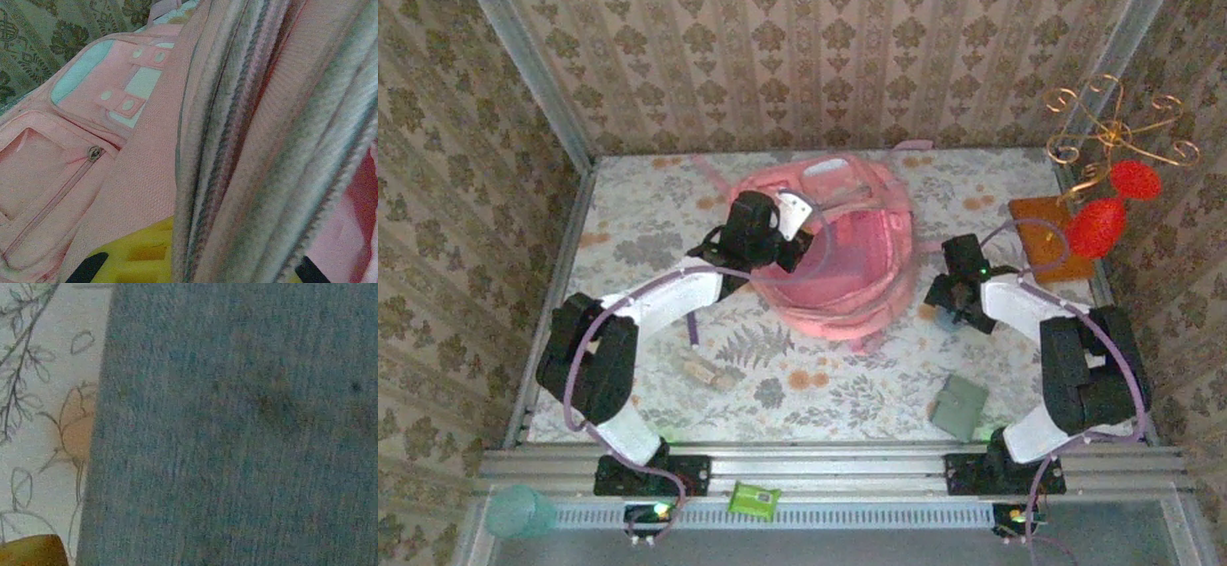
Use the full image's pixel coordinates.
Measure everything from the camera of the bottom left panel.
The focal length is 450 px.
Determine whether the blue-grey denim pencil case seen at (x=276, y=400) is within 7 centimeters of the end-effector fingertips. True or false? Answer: true
